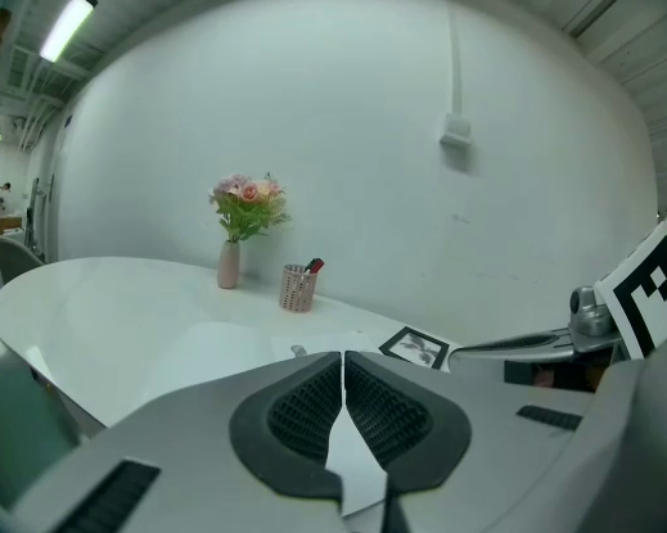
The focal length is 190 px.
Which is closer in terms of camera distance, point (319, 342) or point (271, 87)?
point (319, 342)

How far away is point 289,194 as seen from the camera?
570 millimetres

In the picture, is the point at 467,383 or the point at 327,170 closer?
the point at 467,383

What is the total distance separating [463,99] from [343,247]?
0.667 metres

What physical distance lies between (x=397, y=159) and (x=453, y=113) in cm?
26.9

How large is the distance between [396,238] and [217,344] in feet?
1.661

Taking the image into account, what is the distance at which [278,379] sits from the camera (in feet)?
0.258

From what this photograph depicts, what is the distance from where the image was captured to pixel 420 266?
55.4cm

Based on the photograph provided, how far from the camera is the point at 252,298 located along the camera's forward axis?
0.483 meters

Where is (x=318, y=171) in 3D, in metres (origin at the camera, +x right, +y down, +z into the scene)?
(-0.049, -0.288, 0.550)

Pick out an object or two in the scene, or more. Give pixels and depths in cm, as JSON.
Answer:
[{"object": "book", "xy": [307, 346], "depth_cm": 31.0}]

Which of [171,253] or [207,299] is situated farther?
[171,253]

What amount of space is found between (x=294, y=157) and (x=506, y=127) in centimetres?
75.4

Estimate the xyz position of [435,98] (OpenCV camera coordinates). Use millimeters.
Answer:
(330, -556, 467)

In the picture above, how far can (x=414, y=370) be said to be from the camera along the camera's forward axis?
83 mm

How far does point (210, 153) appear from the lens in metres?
0.584

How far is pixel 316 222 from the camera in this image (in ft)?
1.881

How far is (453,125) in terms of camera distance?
17.34 inches
